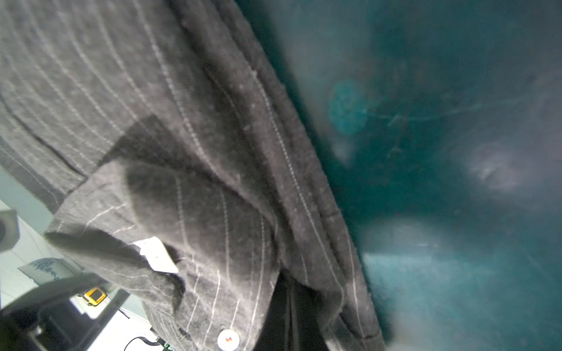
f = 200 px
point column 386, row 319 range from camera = 4.1 in
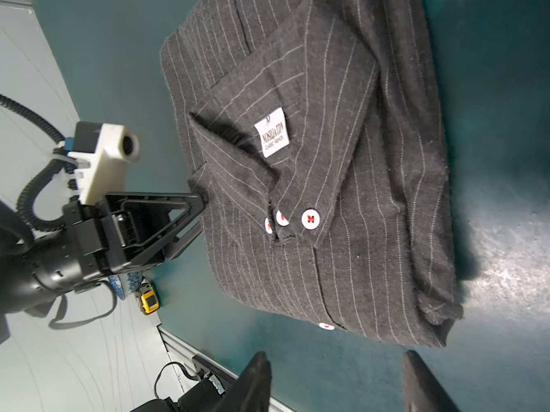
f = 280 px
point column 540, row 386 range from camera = 4.8 in
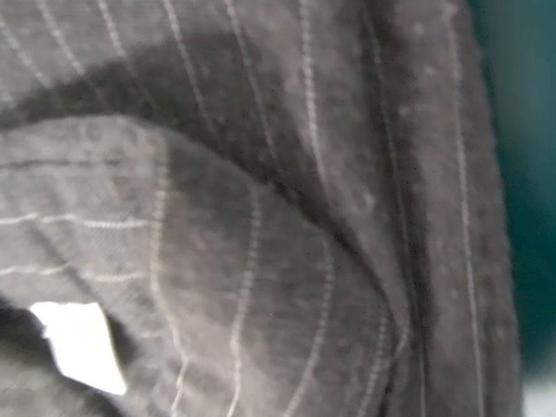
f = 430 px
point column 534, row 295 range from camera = 2.8 in
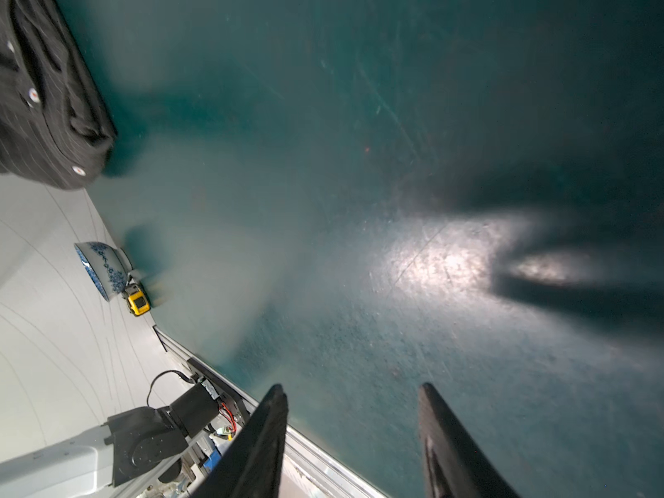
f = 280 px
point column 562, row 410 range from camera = 4.2 in
